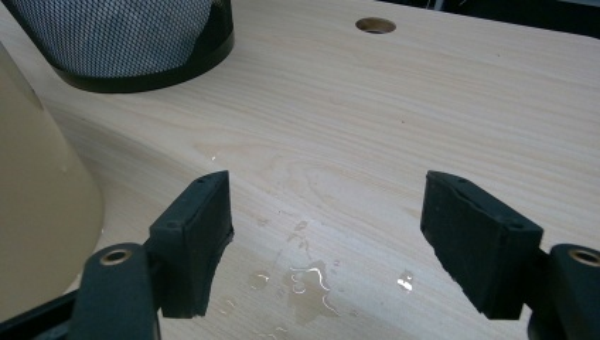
Which is nearer in depth, the surface at (337, 250) or the surface at (157, 153)?
A: the surface at (157, 153)
B: the surface at (337, 250)
B
How far would I have to move to get from the surface at (217, 258) to the surface at (23, 216) in a straight line?
A: 34.6 centimeters
B: 5.9 centimeters
C: 19.2 centimeters
D: 10.7 centimeters
D
What's the range from the camera to the surface at (483, 121)?
A: 15.3 centimeters
B: 24.9 centimeters
B
depth from camera for the surface at (217, 258)
A: 8.5 centimeters
B: 18.5 centimeters
A
Tell me how far it is between the surface at (157, 153) and the surface at (337, 250).
A: 14.7 centimeters
B: 21.7 centimeters
A
What's the camera depth reading for the surface at (460, 190)?
A: 8.3 centimeters
B: 5.0 centimeters
A
